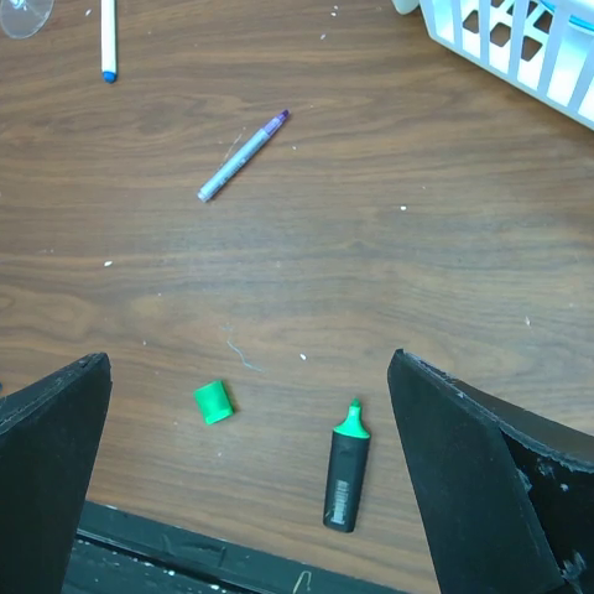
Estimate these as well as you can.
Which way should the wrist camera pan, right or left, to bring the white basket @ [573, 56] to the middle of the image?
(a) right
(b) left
(a)
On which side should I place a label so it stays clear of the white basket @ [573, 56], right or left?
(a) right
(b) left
(b)
